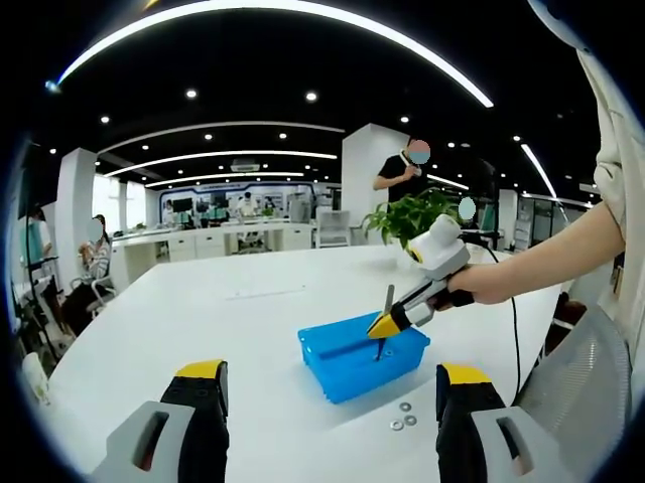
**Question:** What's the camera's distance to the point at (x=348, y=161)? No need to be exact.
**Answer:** 3805 mm

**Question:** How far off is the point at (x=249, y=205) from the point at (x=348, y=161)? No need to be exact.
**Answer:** 2739 mm

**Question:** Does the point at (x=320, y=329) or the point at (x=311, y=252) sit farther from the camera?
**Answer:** the point at (x=311, y=252)

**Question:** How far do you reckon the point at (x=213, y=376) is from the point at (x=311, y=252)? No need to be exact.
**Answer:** 1093 mm

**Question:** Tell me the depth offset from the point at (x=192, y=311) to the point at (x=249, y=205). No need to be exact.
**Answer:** 4527 mm

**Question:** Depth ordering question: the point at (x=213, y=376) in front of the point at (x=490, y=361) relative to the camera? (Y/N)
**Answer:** Y

